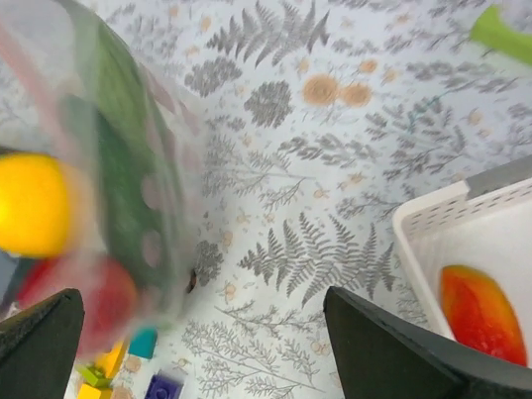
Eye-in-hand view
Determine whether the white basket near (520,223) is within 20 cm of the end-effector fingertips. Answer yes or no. no
